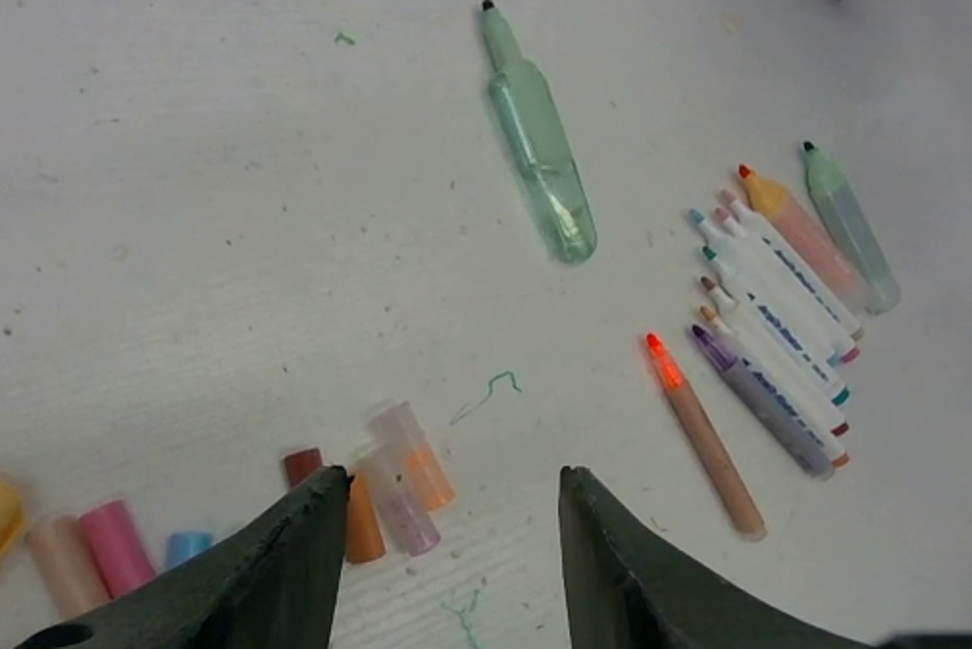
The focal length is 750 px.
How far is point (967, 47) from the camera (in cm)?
53.3
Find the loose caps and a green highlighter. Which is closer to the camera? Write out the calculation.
Loose caps: at (407, 463), depth: about 25.8 cm
Green highlighter: at (541, 158), depth: about 31.0 cm
Depths: 25.8 < 31.0
Answer: loose caps
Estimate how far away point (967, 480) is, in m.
0.44
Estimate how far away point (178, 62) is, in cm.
25.7
